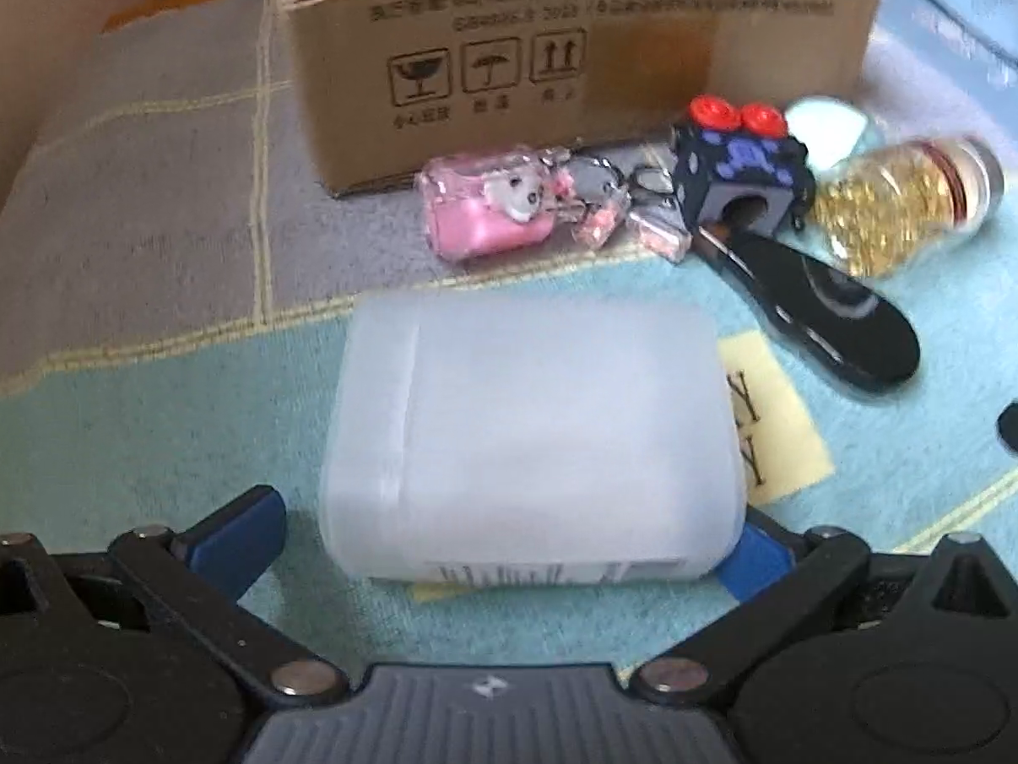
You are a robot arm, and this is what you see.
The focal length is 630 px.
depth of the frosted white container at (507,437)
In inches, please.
about 4.6 in
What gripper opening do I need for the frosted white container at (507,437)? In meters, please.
about 0.079 m
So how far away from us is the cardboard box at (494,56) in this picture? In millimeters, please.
about 191 mm
